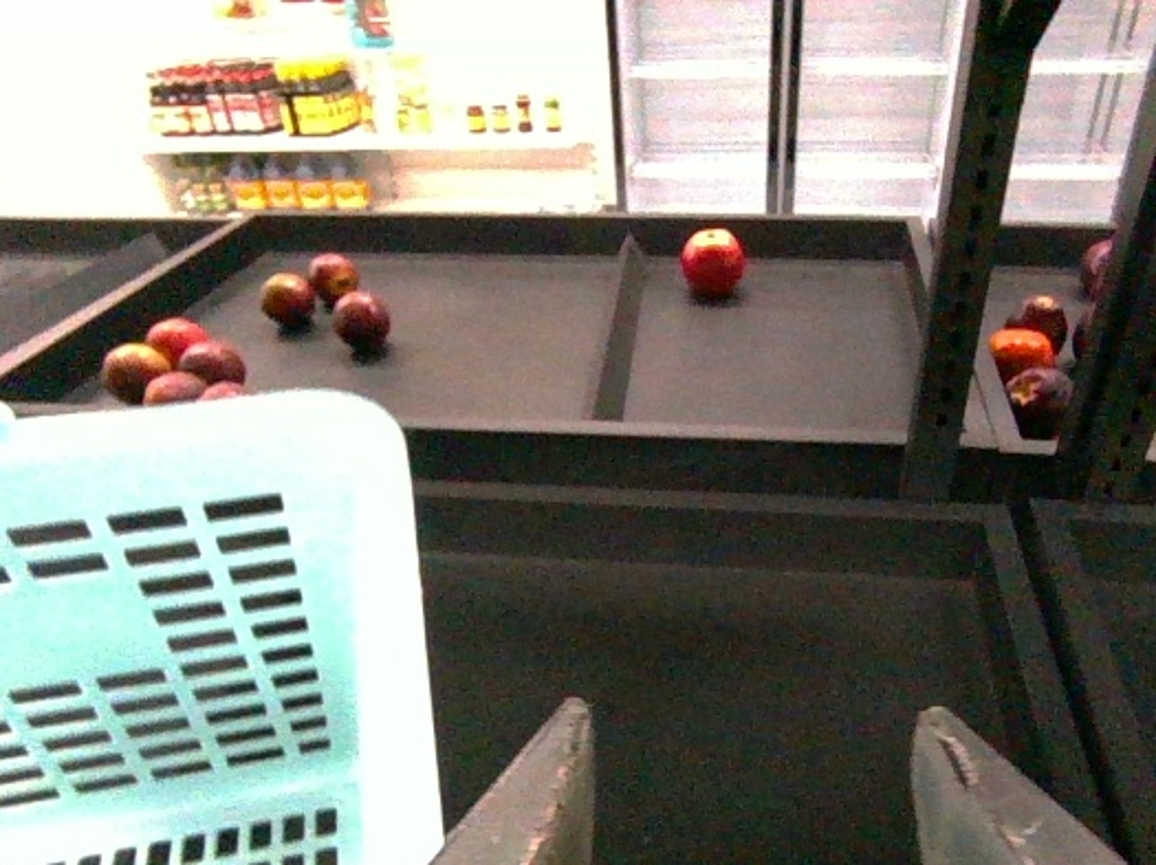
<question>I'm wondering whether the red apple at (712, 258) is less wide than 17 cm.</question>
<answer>Yes</answer>
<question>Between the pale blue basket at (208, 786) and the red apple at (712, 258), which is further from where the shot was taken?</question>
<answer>Between the red apple at (712, 258) and the pale blue basket at (208, 786), the one lying at greater depth is the red apple.</answer>
